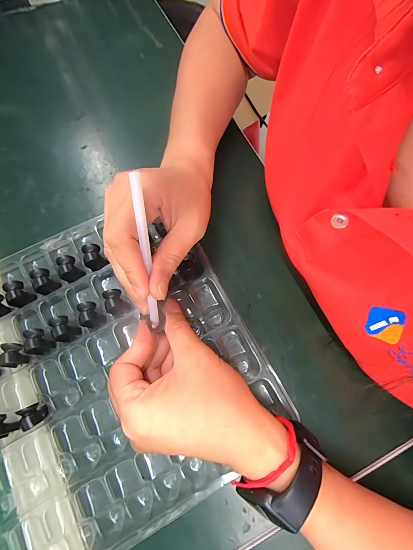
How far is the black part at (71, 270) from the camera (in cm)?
26.5
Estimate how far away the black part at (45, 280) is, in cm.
26.1
